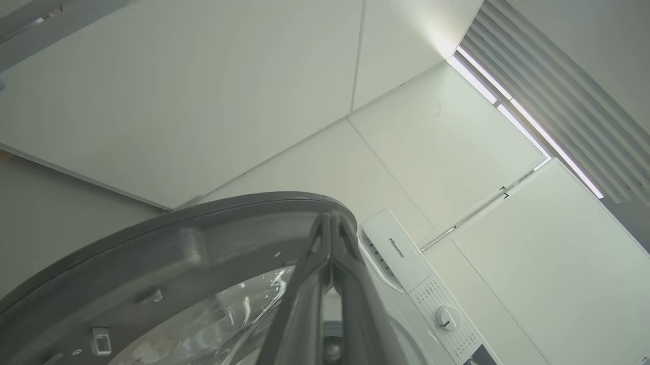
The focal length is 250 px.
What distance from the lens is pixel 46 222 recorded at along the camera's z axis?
0.64 meters

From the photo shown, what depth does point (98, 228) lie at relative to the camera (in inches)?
30.32

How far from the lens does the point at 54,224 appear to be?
65.4cm
